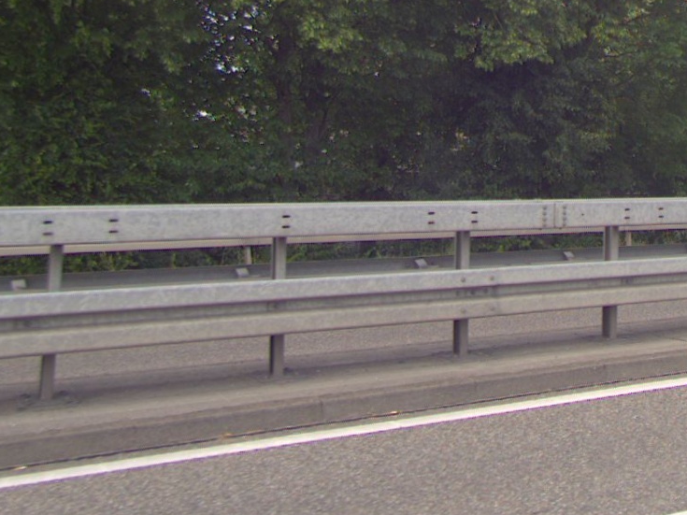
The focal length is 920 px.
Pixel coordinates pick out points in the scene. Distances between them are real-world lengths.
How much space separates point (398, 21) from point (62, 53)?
6.25 meters

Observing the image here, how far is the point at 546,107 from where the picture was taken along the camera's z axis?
19.3 meters

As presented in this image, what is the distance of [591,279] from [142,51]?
12.6 metres

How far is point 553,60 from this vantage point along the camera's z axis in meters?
18.8

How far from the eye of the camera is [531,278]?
20.6 ft

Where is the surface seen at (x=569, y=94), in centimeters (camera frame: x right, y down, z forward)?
(523, -359, 2060)

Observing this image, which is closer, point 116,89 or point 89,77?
point 89,77

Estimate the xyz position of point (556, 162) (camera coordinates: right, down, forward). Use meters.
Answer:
(4.84, -2.04, 20.33)

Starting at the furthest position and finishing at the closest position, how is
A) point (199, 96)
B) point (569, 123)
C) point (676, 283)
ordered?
point (569, 123), point (199, 96), point (676, 283)

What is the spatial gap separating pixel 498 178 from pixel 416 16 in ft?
14.7

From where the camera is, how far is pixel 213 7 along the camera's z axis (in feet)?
57.9

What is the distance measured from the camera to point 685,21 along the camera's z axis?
63.8 feet

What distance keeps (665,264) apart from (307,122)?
1395 centimetres

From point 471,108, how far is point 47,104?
28.7 ft

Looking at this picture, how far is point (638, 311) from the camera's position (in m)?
9.08

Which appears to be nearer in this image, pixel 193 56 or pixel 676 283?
pixel 676 283

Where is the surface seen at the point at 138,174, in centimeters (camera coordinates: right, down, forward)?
(-376, -152, 1784)

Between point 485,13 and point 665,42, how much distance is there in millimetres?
4142

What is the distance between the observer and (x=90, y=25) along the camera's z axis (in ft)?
54.6

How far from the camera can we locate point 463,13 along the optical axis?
1970 centimetres

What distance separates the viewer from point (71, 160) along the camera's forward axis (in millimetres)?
17243

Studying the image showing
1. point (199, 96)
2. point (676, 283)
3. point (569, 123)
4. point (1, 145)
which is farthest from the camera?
point (569, 123)
